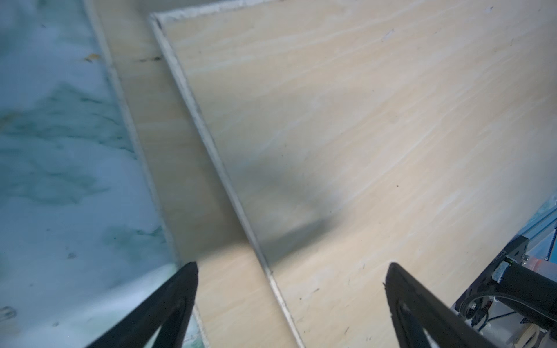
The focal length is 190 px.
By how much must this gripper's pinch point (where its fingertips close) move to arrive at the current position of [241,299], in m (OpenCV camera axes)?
(-0.030, 0.030, 0.028)

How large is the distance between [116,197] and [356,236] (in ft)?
0.450

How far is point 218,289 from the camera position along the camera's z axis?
0.117m

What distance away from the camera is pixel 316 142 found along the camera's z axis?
0.349ft

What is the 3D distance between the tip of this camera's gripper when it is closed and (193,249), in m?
0.053

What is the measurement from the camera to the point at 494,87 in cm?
16.3

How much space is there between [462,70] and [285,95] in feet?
0.454

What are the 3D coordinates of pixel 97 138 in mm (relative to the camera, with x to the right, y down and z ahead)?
(-79, -10, 81)

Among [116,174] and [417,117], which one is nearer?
[116,174]

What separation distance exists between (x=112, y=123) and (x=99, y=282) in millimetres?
72

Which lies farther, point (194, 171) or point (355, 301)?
point (355, 301)

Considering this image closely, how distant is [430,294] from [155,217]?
0.123 metres

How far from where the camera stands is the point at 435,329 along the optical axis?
2.55 inches

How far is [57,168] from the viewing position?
7.9cm

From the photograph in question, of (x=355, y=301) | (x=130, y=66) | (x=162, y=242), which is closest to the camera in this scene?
(x=130, y=66)

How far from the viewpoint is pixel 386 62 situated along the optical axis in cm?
11.1

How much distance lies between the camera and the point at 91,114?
0.079 m

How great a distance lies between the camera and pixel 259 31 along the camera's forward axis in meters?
0.084

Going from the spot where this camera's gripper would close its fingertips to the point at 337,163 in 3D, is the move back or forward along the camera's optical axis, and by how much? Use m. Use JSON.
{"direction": "forward", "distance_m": 0.019}

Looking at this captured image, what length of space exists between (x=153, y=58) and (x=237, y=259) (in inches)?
4.11

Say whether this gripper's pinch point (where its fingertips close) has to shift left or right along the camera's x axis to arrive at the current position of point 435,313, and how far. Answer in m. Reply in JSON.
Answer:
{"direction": "right", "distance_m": 0.049}

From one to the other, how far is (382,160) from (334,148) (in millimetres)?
39

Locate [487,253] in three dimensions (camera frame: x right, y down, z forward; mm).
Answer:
(267, 113, 261)

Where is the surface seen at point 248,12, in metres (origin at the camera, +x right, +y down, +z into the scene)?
(-0.016, -0.059, 0.081)

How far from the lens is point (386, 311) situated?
17.4cm

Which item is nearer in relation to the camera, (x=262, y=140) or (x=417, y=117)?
(x=262, y=140)

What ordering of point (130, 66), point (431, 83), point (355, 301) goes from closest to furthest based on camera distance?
point (130, 66) < point (431, 83) < point (355, 301)
